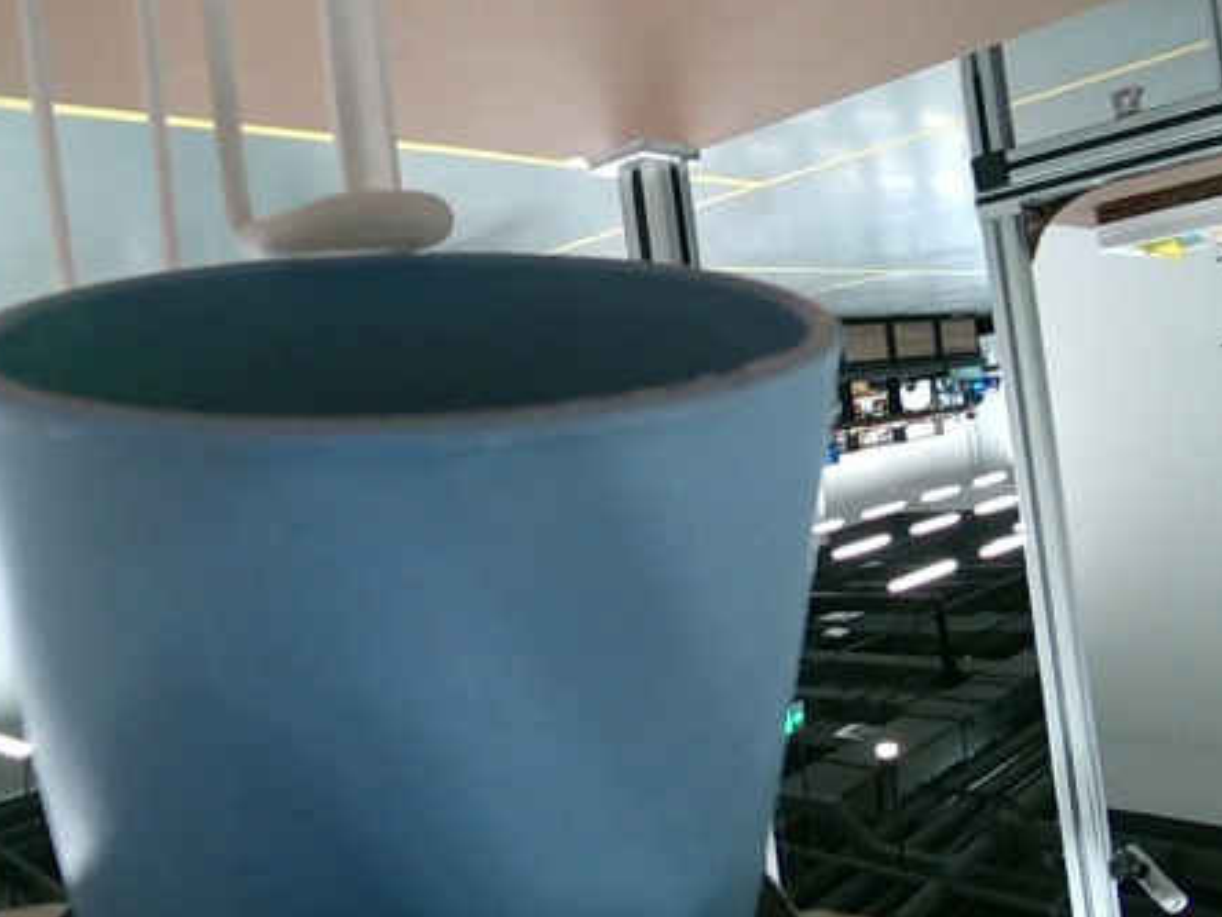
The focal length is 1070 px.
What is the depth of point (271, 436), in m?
0.073
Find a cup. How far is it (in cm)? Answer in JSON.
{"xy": [405, 665], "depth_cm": 7.8}
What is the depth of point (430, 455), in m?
0.074
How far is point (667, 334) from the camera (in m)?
0.122
